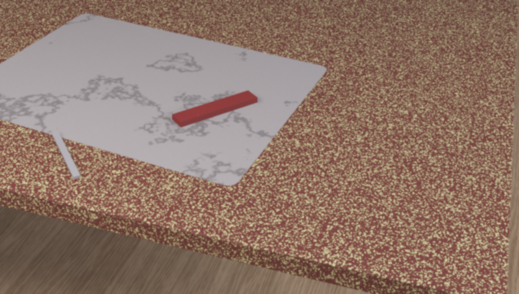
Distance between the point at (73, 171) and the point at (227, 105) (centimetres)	23.3 centimetres
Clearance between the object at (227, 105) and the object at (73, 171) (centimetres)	14.4 centimetres
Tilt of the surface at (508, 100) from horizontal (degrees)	0 degrees
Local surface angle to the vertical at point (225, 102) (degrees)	90 degrees
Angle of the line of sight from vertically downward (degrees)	56 degrees
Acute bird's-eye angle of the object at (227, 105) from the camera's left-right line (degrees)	34 degrees
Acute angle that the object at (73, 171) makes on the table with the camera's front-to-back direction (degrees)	28 degrees
